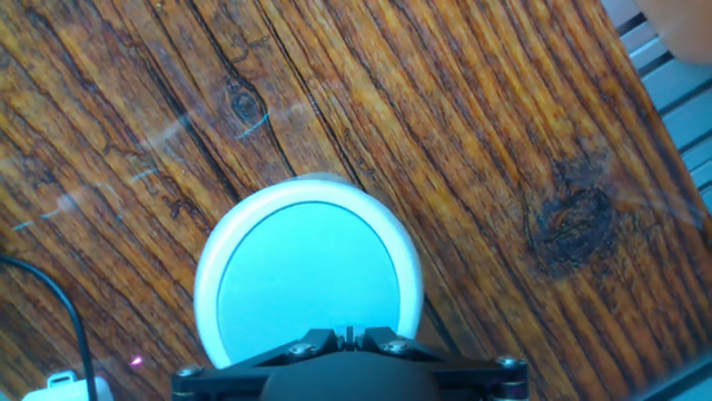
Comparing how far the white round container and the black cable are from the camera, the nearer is the white round container.
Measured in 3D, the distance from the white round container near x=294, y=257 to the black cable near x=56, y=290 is 26.3 cm.
